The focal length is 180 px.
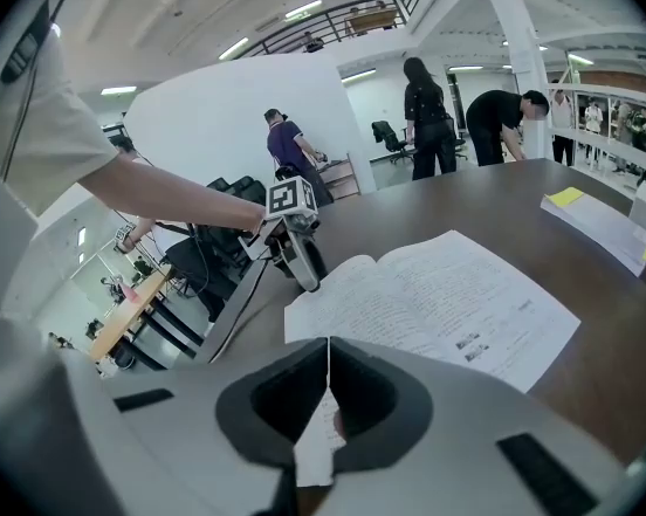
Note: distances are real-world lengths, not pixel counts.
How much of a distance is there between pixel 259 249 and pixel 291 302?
0.12 metres

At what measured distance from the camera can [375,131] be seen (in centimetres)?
373.9

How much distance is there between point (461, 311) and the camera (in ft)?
0.57

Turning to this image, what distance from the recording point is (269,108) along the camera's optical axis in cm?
189.7

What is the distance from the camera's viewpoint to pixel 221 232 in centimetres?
212.8

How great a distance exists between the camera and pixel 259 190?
8.102ft

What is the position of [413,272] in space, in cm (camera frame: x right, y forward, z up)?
(14.0, 25.5, -2.2)

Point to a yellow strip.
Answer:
(565,197)

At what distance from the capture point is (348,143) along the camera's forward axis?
6.853 ft

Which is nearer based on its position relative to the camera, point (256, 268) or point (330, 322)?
point (330, 322)

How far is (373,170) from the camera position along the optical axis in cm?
398.1

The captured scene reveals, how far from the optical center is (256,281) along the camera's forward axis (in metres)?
0.44

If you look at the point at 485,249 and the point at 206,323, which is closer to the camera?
the point at 485,249

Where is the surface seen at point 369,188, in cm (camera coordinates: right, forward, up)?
(66.6, 240.4, 99.9)

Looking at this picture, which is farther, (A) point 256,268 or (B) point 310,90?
(B) point 310,90

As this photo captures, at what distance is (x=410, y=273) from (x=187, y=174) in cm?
368.1

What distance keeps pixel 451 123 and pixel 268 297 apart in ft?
17.39

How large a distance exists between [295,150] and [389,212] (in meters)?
1.63
